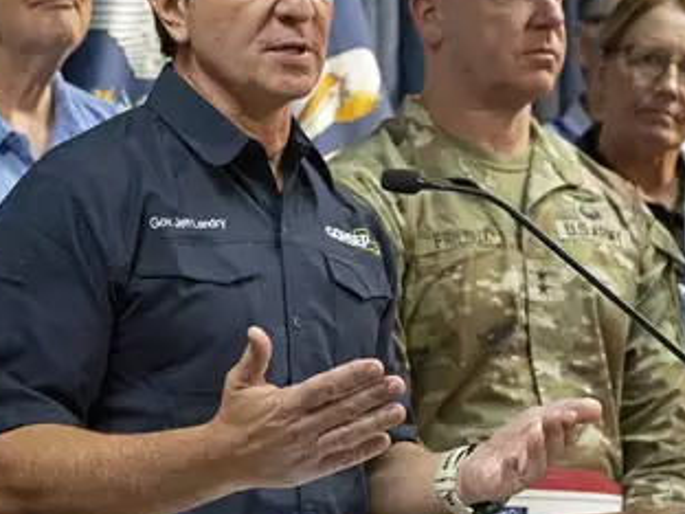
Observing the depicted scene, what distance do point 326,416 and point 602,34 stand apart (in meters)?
2.08

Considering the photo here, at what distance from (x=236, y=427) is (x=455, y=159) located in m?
1.35

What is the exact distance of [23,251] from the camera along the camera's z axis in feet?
7.36

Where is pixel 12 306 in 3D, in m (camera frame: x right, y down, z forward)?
(-0.33, 0.05, 2.22)

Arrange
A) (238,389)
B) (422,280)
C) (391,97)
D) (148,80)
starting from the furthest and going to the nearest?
(391,97), (148,80), (422,280), (238,389)

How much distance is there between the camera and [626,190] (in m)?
3.57

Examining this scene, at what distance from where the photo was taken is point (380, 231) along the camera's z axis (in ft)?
8.53

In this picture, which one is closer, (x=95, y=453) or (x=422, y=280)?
(x=95, y=453)

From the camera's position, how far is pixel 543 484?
305cm

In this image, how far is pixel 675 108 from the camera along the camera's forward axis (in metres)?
3.73

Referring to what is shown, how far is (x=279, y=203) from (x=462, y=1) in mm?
953

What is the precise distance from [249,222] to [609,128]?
1.51 metres

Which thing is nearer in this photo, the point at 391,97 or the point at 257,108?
the point at 257,108

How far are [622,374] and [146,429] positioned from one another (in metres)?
1.17

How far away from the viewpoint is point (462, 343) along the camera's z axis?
310 cm

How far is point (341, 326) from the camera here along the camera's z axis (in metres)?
2.45

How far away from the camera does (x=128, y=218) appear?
2316 mm

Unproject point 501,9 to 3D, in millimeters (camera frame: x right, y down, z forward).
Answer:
(238, -371, 3291)

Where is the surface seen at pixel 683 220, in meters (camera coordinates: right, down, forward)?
(0.59, -0.06, 3.80)

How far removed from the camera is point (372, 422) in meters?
1.90

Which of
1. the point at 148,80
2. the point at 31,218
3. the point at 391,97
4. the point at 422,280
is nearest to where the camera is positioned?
the point at 31,218

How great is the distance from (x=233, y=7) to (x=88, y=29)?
149 centimetres
